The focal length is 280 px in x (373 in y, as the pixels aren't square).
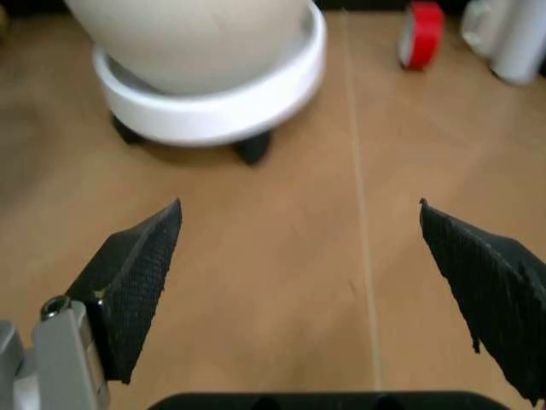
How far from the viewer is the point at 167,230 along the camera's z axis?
10.4cm

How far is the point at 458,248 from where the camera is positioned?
0.312ft

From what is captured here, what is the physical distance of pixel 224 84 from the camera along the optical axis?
0.352 metres
